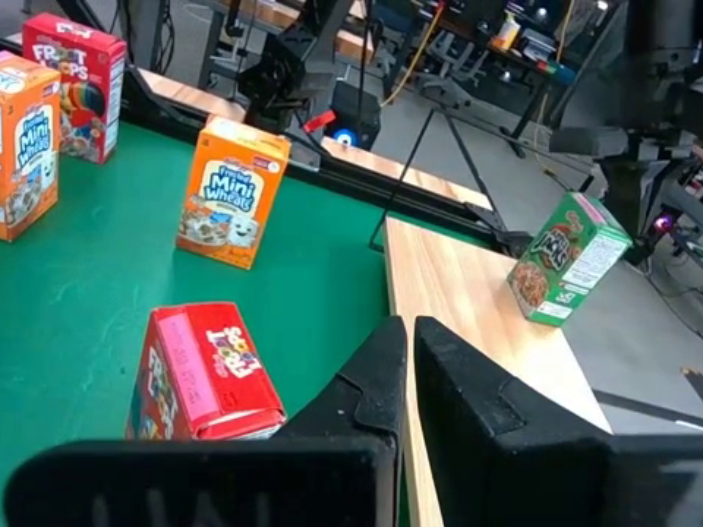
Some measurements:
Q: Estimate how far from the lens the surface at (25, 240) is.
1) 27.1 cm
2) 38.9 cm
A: 2
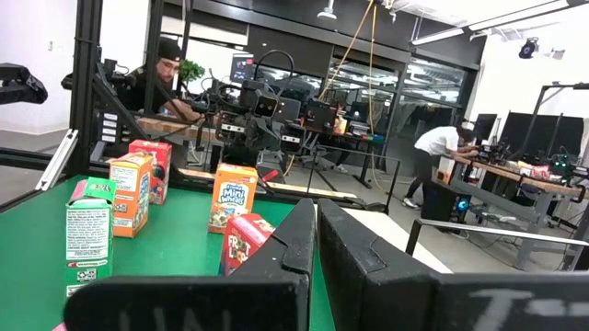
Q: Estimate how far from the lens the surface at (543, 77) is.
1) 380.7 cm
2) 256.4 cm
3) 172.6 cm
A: 1
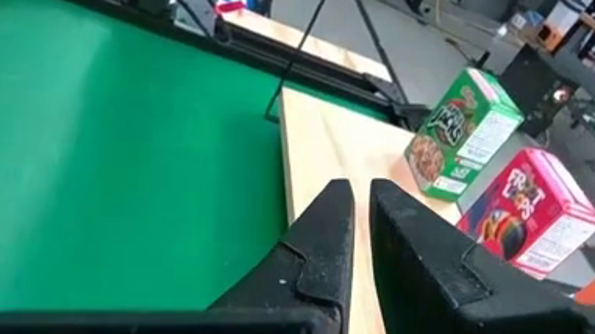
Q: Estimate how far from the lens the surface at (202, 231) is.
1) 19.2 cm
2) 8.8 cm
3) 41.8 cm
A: 3
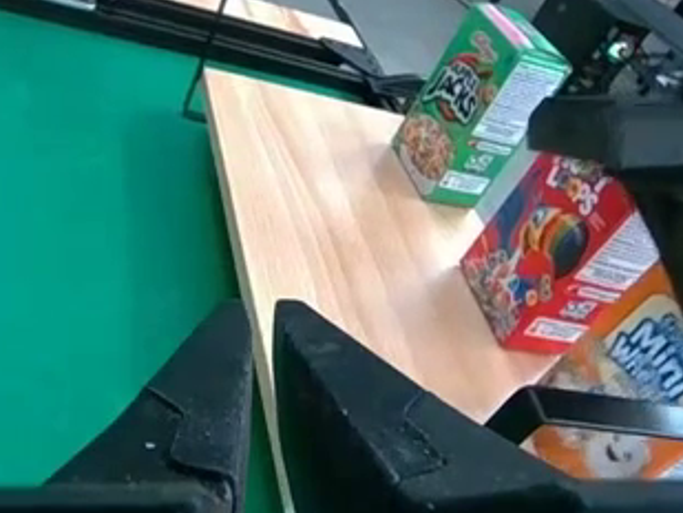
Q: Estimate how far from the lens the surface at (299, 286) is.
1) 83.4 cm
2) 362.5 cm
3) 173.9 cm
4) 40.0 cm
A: 4
